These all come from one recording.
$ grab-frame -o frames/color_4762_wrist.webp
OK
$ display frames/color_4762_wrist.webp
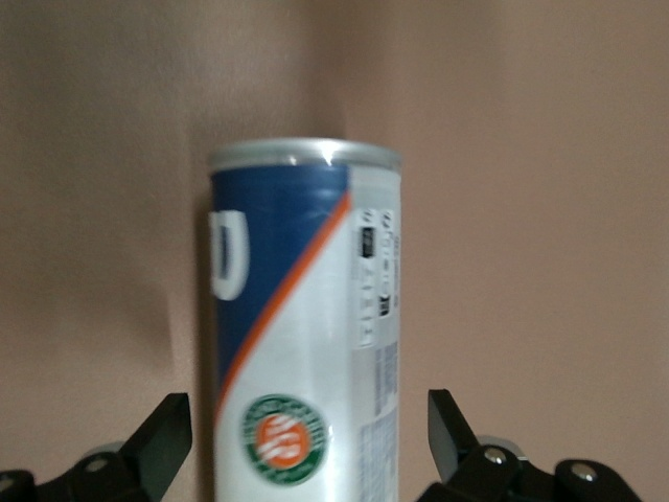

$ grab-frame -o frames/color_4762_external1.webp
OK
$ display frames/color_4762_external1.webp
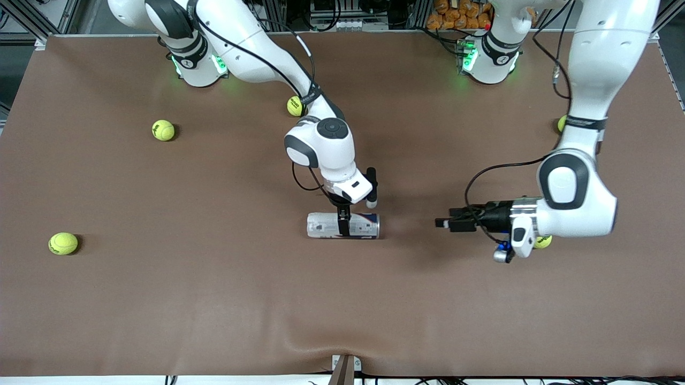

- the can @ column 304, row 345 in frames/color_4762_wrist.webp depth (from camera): 0.131 m
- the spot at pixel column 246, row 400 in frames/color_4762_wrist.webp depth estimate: 0.135 m
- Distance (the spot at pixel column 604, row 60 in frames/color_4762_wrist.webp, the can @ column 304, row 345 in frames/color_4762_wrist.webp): 0.301 m
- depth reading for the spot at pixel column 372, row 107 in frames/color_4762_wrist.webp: 0.218 m
